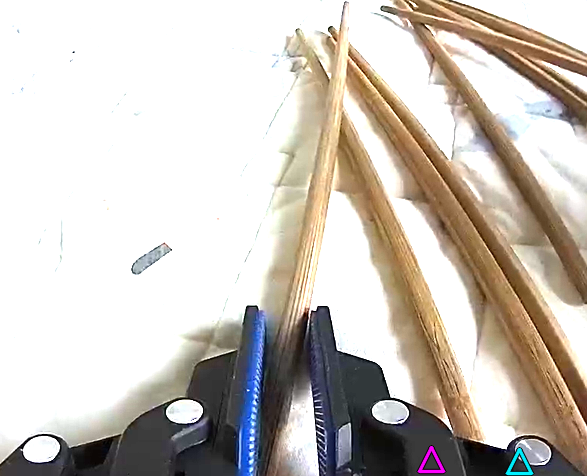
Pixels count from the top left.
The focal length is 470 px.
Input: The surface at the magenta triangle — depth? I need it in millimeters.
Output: 66
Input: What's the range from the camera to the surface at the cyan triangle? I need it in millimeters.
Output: 64
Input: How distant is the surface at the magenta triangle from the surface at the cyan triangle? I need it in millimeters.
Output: 15
